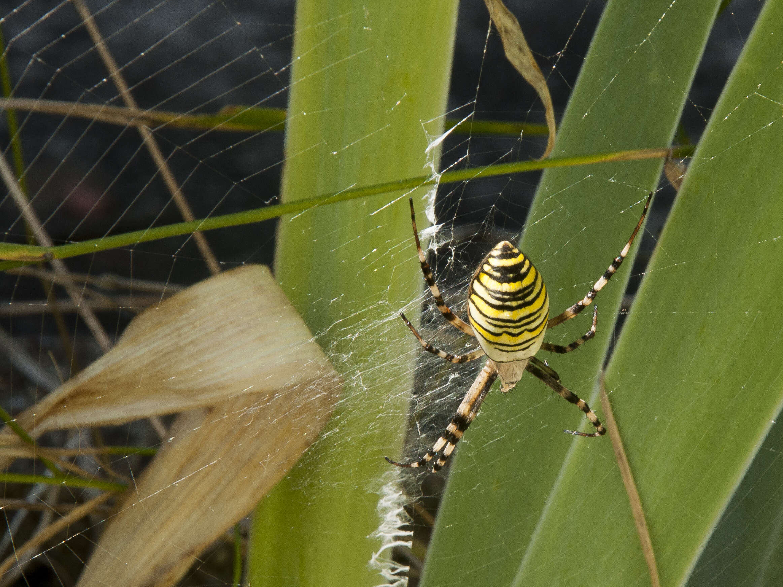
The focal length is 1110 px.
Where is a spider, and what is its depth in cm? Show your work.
Position in the image: (506, 332)
Endpoints: (414, 468), (651, 194)
Apparent size = √((651 - 414)² + (468 - 194)²) = 362 px
Real size ≈ 4.0 cm
Depth = focal length · real size / apparent size = 1110 · 4.0 / 362 = 12.3 cm
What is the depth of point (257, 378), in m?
0.084
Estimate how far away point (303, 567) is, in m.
0.086
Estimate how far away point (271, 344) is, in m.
0.083
